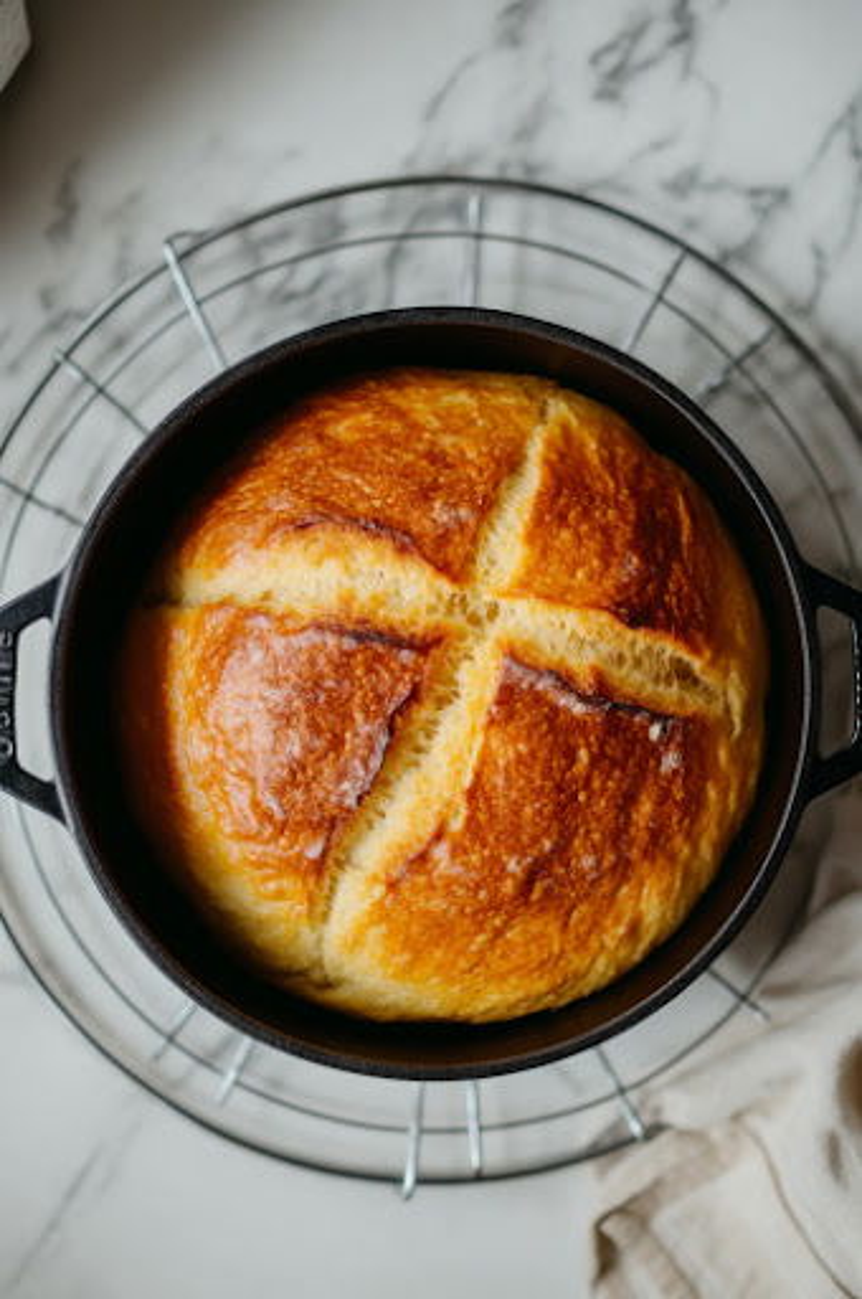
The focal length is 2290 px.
Prompt: What distance separates the baked bread in pot located at <444, 698> from the spot at pixel <308, 11> (cm)? No need to be exact. Answer in JSON.
Response: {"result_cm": 28}

Prompt: Can you tell how far the spot at pixel <249, 567> is from the camera (cm)? No need to be exact. Answer in JSON.
Response: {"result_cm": 73}

Prompt: Taking depth into account, what's the distance between the spot at pixel <249, 567> and the spot at pixel <822, 983> (cm)? No need to be exact. Answer in JSON.
Response: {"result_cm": 27}

Prompt: Is the baked bread in pot located at <444, 698> at a shallower depth than the spot at pixel <308, 11>? Answer in JSON.
Response: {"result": true}

Prompt: please estimate depth for the spot at pixel <822, 983>
Report lengths in cm. No need to be exact. Answer in JSON.
Response: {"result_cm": 83}

Prompt: Camera distance of the spot at pixel <117, 133> (cm)? No need to be exact. Answer in JSON.
Response: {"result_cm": 84}

